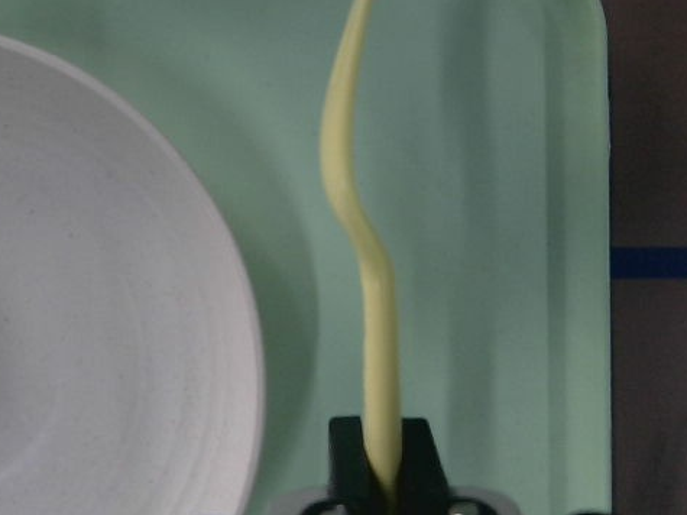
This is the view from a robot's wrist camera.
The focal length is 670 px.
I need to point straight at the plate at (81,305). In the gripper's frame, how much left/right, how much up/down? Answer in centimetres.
left by 8.6 and up by 2.8
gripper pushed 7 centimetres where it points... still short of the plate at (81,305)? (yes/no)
No.
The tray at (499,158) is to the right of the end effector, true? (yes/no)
Yes.
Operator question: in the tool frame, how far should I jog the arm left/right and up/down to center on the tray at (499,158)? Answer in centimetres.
right by 4.0 and up by 7.1
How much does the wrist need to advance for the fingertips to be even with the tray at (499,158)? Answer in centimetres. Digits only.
5.2
